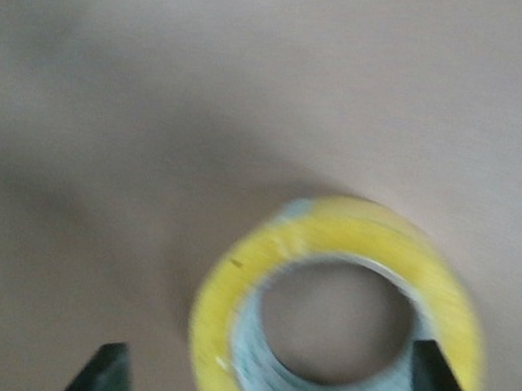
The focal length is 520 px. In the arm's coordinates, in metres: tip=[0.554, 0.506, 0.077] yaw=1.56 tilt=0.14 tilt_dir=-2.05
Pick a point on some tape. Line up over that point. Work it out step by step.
Tape: pixel (224, 338)
Going straight down, the gripper lands at: (301, 282)
Gap right in the image ≈ -0.025 m
Gap up in the image ≈ -0.010 m
Image right, in the arm's axes = (cos(yaw), sin(yaw)) = (cos(1.56), sin(1.56)) = (0.011, 1.000)
Image up, in the arm's axes = (-sin(yaw), cos(yaw)) = (-1.000, 0.011)
Move = gap right · image right + gap up · image up = -0.025 · (0.011, 1.000) + (-0.010) · (-1.000, 0.011) = (0.010, -0.025) m
Goal = tip + move = (0.554, 0.506) + (0.010, -0.025) = (0.564, 0.481) m
Distance to move = √(0.010² + (-0.025)²) = 0.027 m
Already lined up (within 0.02 m)? 0.027 ≥ 0.02, so no
